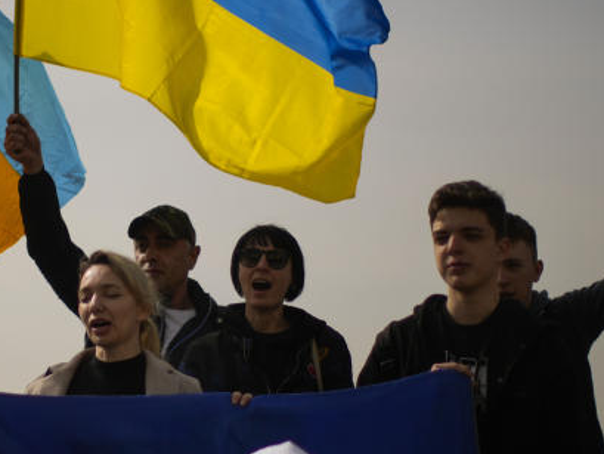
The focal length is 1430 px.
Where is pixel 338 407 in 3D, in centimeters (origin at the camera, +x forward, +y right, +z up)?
(565, 14, -71)

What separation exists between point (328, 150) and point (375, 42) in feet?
2.04

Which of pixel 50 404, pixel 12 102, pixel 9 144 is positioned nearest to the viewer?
pixel 50 404

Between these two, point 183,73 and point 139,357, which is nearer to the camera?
point 139,357

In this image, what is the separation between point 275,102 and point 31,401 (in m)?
2.51

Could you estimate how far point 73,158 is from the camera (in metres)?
8.12

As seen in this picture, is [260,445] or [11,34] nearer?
[260,445]

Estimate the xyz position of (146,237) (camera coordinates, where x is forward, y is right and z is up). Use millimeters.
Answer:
(6999, -762, -51)

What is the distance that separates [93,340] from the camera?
5.81 metres

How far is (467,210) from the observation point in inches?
226

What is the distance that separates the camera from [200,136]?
725 centimetres

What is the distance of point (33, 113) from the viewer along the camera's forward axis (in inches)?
316

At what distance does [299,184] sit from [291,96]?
18.6 inches

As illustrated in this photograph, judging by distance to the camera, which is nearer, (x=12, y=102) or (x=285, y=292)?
(x=285, y=292)

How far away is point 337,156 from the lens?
7.44 meters

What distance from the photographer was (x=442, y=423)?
219 inches

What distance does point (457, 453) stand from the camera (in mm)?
5518

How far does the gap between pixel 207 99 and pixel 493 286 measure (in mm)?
2210

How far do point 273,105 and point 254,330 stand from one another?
1.52m

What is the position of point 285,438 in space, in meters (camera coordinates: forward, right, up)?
(5.59, -0.06, -0.82)

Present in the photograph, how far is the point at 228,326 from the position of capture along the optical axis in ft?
21.2

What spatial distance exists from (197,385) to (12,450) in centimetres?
79

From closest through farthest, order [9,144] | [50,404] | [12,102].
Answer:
[50,404]
[9,144]
[12,102]
